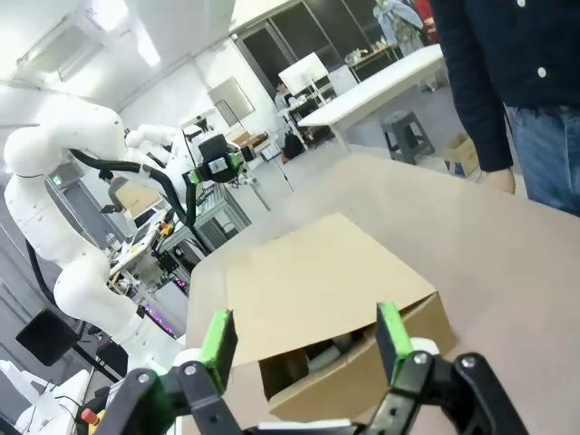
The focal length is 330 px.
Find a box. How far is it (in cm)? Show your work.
Position in the image: (306, 289)
Edges: (260, 366), (400, 260)
Apparent size = sqrt((400 - 260)^2 + (366 - 260)^2) = 176 px
Physical size: about 17.8 cm
Depth = focal length * physical size / apparent size = 330 * 17.8 / 176 = 33.4 cm
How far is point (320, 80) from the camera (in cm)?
451.0
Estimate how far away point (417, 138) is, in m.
2.463
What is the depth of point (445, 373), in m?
0.092
